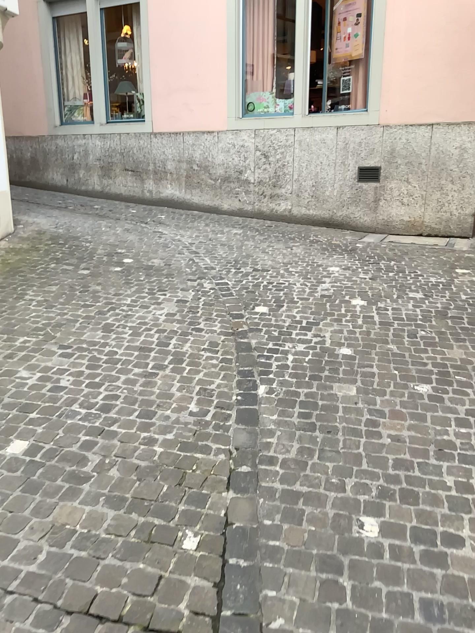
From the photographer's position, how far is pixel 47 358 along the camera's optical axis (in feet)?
10.6

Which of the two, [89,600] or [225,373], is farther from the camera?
[225,373]

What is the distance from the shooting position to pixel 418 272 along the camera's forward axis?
478cm

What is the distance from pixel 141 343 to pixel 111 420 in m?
0.92

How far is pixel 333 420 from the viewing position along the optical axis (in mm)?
2611

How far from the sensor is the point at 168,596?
1.67 metres

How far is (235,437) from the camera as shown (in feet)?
8.16

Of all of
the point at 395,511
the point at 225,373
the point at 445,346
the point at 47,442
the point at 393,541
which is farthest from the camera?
the point at 445,346

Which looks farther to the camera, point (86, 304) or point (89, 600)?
point (86, 304)

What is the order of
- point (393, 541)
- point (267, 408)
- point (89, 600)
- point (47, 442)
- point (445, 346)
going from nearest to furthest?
point (89, 600) < point (393, 541) < point (47, 442) < point (267, 408) < point (445, 346)

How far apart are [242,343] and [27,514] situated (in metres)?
1.80

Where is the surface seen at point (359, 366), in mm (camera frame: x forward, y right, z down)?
(3156, 730, 337)

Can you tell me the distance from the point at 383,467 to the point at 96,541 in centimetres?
119

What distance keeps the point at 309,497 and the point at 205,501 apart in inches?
16.2

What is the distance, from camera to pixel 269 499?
209cm

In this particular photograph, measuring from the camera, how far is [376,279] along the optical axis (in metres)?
4.62

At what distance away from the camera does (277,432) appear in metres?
2.53

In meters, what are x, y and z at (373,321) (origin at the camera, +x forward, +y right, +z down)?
(3.78, 0.98, 0.09)

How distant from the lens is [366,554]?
1809 millimetres

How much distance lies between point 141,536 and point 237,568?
0.37 metres

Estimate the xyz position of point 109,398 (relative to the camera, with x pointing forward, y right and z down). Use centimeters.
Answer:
(280, -68, 47)

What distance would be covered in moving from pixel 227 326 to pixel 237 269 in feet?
4.12

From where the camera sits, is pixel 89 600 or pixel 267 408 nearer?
pixel 89 600
